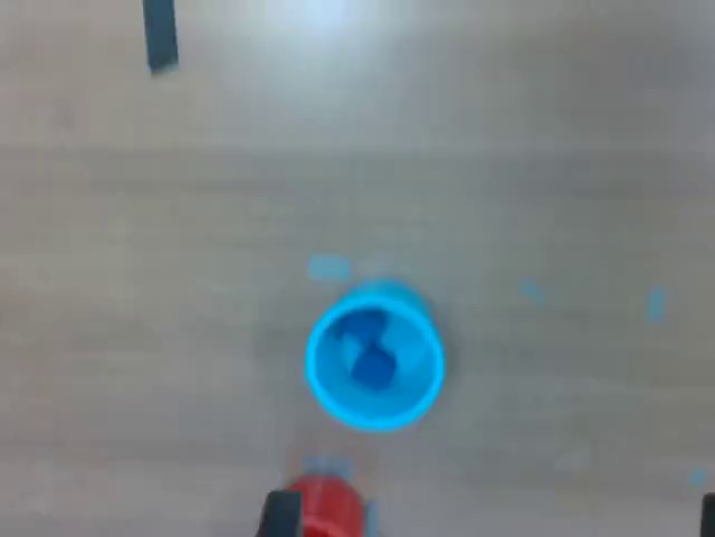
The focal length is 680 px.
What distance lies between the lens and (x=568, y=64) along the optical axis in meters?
0.482

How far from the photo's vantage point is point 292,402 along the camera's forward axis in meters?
0.583

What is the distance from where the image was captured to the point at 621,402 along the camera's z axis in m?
0.552

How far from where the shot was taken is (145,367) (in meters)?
0.588

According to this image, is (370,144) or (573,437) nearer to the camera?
(370,144)

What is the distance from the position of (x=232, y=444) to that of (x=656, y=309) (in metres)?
0.367

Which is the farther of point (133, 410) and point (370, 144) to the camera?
point (133, 410)

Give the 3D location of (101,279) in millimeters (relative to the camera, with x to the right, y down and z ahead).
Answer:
(-211, 7, 568)

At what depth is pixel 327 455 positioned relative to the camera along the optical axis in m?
0.595

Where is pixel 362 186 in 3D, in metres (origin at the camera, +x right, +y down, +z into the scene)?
(0.005, -0.065, 0.523)

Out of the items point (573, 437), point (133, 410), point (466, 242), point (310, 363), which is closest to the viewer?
point (310, 363)

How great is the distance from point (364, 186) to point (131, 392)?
0.900 feet

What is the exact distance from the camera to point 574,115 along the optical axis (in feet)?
1.613

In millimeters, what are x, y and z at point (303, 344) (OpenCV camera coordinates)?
(-44, 61, 567)

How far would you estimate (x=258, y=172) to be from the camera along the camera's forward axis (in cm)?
52.8

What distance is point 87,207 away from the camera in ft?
1.808

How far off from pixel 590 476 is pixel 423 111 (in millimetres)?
330

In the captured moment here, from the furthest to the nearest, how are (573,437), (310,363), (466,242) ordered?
1. (573,437)
2. (466,242)
3. (310,363)

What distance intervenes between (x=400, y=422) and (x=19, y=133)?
368 millimetres

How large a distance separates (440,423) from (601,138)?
0.260 meters

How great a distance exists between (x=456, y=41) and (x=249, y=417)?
1.143ft

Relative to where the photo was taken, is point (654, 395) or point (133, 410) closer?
point (654, 395)

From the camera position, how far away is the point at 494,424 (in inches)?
22.43
